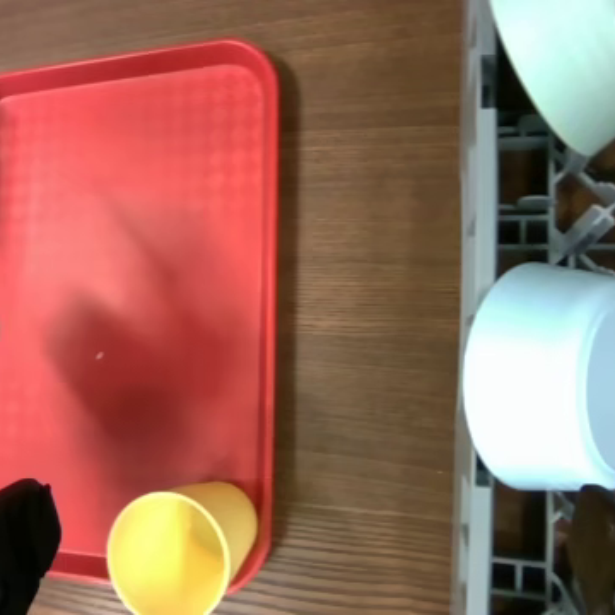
**Current distance from fingertips to the yellow cup? A rough figure will do.**
315 mm from the fingertips.

